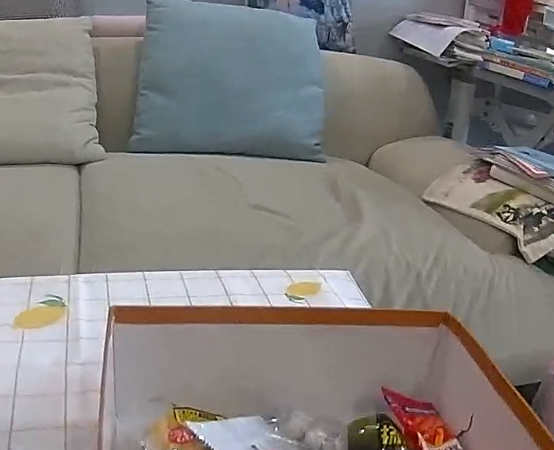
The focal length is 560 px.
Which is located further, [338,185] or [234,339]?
[338,185]

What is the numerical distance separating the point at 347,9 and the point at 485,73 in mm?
427

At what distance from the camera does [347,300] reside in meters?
0.747

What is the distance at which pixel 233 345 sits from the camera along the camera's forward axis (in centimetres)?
45.6

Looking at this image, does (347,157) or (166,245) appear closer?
(166,245)

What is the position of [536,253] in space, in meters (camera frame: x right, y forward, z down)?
(0.494, 1.014, 0.036)

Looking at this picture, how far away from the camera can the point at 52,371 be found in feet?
1.684

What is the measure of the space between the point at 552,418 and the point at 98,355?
781 millimetres

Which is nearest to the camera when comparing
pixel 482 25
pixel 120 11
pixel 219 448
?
pixel 219 448

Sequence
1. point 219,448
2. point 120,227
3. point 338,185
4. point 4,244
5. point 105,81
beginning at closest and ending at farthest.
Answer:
point 219,448 → point 4,244 → point 120,227 → point 338,185 → point 105,81

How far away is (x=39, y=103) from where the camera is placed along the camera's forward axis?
113.4 centimetres

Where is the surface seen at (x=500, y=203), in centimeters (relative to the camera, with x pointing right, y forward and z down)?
(45.7, 111.6, -5.7)

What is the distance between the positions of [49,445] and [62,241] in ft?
1.517

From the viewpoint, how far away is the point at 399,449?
1.323 feet

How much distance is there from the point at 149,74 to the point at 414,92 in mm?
753

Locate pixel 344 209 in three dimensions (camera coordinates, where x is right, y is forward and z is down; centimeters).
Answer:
(12.0, 102.2, -2.9)

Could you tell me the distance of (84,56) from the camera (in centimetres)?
124.9

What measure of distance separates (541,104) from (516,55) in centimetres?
23.0

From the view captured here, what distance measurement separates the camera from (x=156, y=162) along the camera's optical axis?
3.792 ft

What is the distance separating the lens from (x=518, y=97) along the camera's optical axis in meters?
1.574

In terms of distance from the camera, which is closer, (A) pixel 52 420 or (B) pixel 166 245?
(A) pixel 52 420

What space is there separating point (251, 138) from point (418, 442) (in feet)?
3.147

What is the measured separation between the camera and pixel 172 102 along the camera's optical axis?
4.160ft
